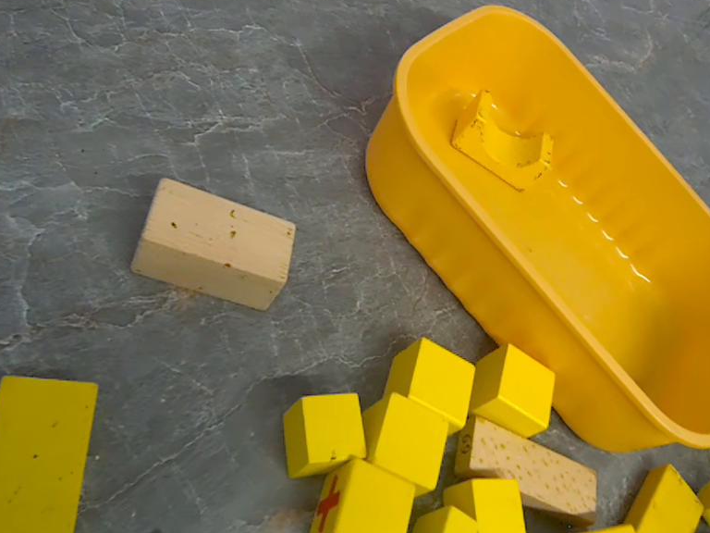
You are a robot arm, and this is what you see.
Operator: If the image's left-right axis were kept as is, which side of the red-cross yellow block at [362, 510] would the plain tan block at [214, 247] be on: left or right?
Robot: left
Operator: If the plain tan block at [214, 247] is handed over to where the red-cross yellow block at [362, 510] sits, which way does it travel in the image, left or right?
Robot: right
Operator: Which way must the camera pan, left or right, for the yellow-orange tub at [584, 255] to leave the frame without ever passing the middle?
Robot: left
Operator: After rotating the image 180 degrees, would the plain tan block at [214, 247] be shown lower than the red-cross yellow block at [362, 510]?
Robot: yes
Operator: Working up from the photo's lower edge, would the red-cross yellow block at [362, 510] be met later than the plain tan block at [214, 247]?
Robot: no
